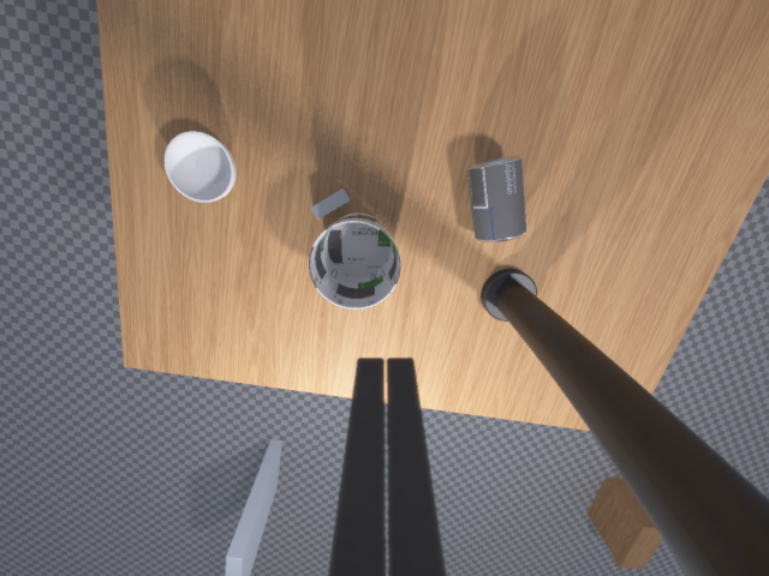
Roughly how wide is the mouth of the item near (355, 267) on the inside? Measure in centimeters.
11.4 cm
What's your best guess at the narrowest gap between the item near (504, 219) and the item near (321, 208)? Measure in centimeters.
17.4 cm
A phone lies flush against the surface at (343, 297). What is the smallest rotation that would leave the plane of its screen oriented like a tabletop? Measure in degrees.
88 degrees
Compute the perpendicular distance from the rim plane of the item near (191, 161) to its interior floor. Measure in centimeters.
3.7 cm
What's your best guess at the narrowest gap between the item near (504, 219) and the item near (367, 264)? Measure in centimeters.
12.3 cm
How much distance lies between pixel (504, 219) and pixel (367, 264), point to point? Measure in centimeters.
22.1 cm
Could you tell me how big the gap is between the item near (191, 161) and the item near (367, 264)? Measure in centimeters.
14.5 cm
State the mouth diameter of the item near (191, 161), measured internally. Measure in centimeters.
8.7 cm
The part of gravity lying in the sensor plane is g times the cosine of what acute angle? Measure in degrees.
70 degrees
